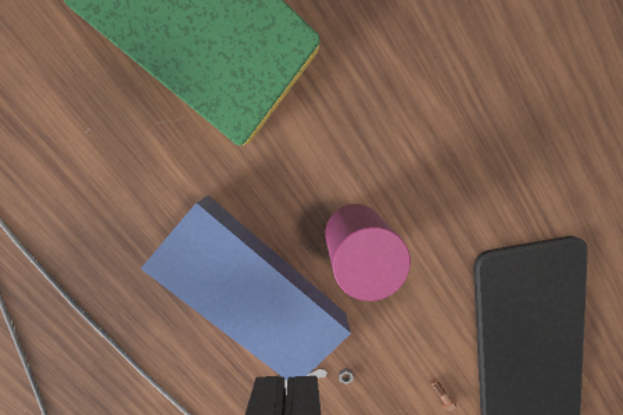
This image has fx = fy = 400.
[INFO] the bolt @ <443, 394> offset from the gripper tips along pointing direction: 0.122 meters
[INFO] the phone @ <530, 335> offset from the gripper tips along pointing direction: 0.125 meters
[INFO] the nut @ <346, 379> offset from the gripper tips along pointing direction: 0.126 meters
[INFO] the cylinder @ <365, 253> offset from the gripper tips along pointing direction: 0.066 meters
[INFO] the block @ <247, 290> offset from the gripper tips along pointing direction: 0.101 meters
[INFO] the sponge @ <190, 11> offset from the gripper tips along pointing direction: 0.108 meters
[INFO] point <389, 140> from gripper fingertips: 0.169 meters
